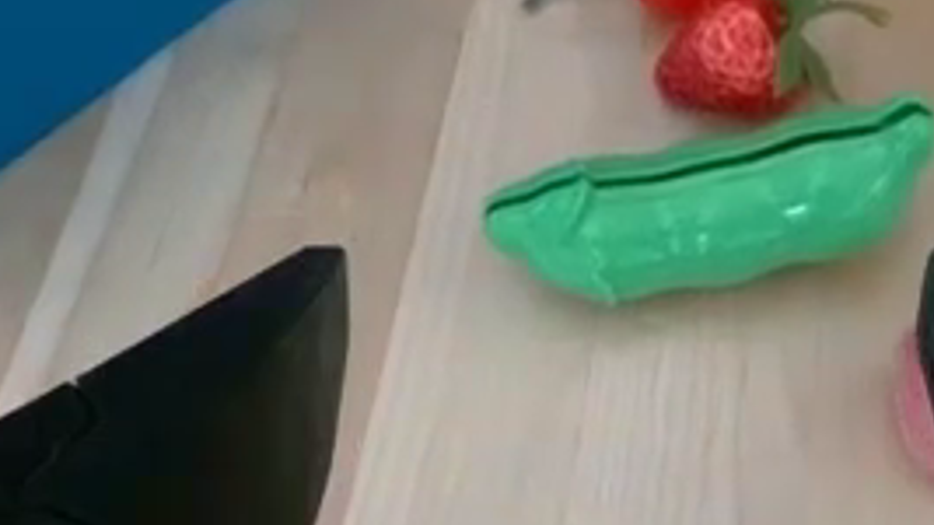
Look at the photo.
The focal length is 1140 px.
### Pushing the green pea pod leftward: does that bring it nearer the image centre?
Yes.

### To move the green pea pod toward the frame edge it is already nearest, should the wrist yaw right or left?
Left.

